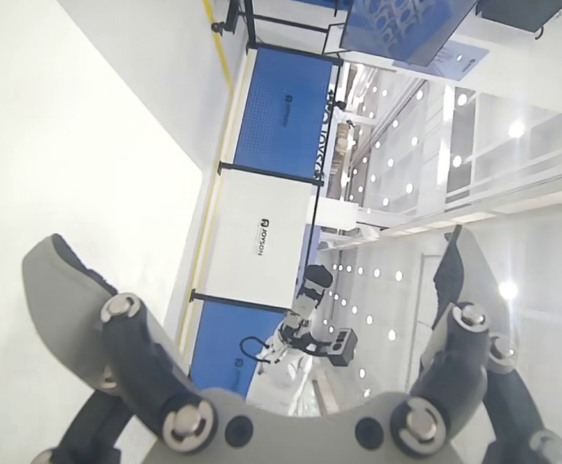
Q: Need to know the nearer one: pixel <231, 134> or pixel <171, 123>.
A: Pixel <171, 123>.
Q: What distance is pixel <508, 236> from the camera at?
A: 4.30 m.
Q: Pixel <382, 131> is how far from the camera?
A: 7.01 m.
Q: Does pixel <556, 137> appear deeper in the image than pixel <342, 361>? Return a boolean.
A: True
Q: How far from the camera would you say pixel <310, 229> is?
A: 3.39 m.
